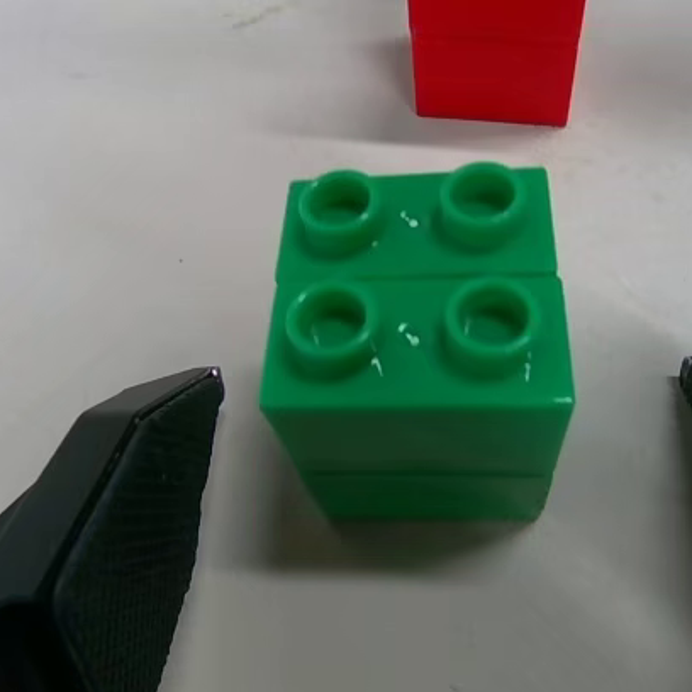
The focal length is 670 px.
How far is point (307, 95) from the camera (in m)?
0.148
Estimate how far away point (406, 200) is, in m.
0.085
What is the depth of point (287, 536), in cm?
9.8
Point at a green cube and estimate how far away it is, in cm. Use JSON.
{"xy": [419, 390], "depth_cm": 7.1}
